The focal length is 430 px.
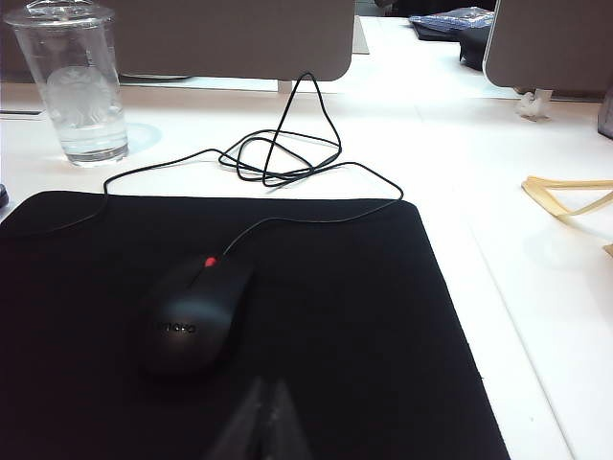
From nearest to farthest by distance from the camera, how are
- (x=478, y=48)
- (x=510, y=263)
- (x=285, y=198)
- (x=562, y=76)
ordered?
(x=510, y=263), (x=285, y=198), (x=562, y=76), (x=478, y=48)

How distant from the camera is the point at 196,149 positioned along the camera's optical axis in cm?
50.8

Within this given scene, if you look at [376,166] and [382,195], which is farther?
[376,166]

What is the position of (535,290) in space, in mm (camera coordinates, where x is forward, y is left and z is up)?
(319, -163, -45)

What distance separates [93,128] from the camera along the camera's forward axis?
1.454ft

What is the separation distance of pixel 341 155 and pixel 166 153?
7.87 inches

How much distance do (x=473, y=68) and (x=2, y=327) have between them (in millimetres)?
837

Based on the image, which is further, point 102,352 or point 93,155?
point 93,155

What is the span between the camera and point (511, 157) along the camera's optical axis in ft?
1.666

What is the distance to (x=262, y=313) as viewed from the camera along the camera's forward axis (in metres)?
0.287

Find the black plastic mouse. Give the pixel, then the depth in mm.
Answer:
(191,314), 249 mm

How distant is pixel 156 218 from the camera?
37.7 cm

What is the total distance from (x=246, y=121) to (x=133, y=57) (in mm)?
222

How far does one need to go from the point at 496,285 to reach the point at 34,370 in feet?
1.003

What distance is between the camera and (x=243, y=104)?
0.639 metres

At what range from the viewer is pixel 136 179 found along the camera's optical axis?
0.443m

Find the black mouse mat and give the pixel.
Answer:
(365, 316)

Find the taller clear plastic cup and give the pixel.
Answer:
(78, 83)

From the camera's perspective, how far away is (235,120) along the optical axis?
1.926ft

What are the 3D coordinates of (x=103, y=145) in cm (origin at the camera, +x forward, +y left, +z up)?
(45.9, 21.8, 8.7)
